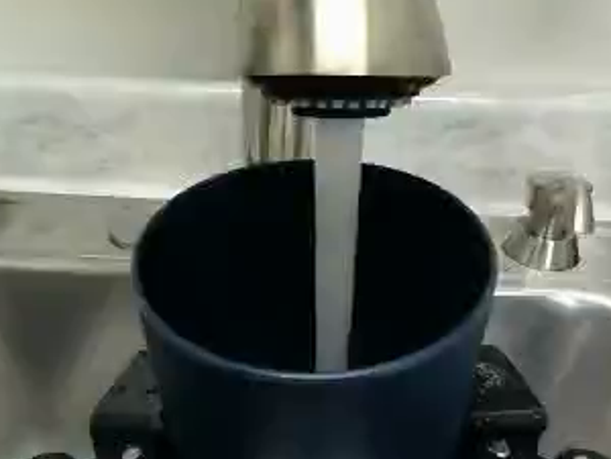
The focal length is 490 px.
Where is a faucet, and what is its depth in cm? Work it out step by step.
Pixel: (540, 241)
Edge pixels: (535, 268), (571, 175)
Size in pixels = √((571 − 535)² + (268 − 175)²) = 100 px
Physical size ≈ 6.7 cm
Depth = focal length × physical size ÷ size in pixels = 490 × 6.7 ÷ 100 = 32.8 cm
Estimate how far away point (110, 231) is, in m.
0.377
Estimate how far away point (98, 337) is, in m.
0.362
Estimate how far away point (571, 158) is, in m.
0.401
